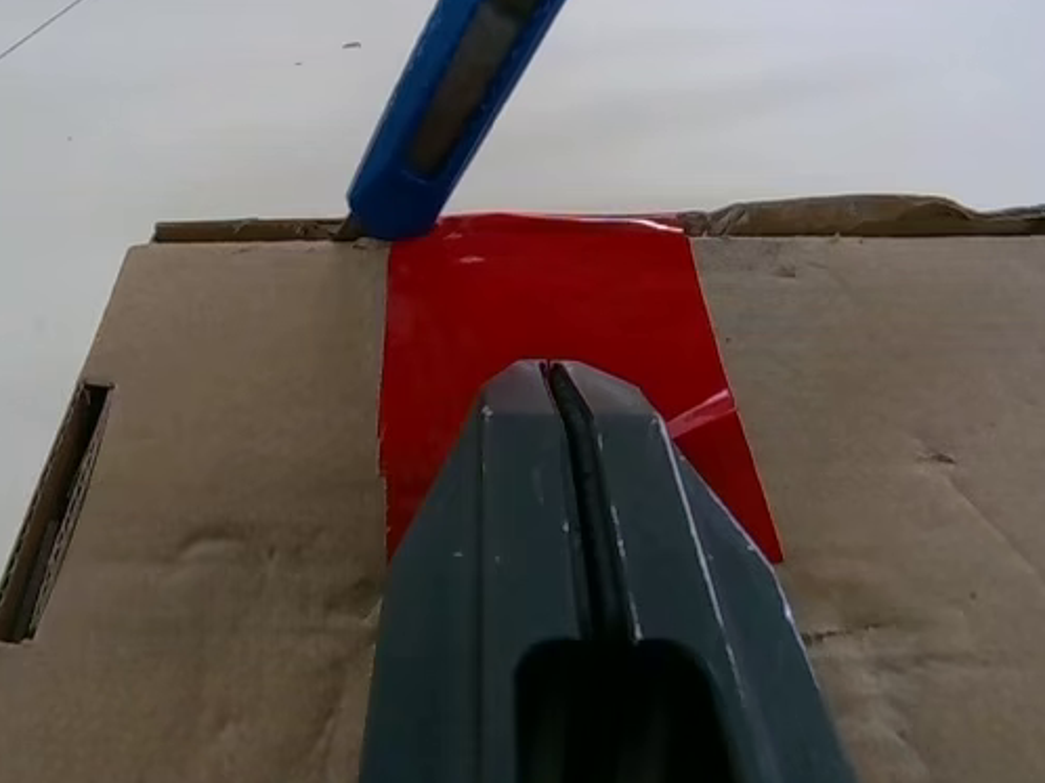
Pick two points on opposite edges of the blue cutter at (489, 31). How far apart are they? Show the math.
True size ≈ 1.4 cm
Edges: (438, 3), (532, 55)
Size in pixels = √((532 − 438)² + (55 − 3)²) = 107 px
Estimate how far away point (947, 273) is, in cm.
12.5
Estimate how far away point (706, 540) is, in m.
0.066
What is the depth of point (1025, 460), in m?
0.103
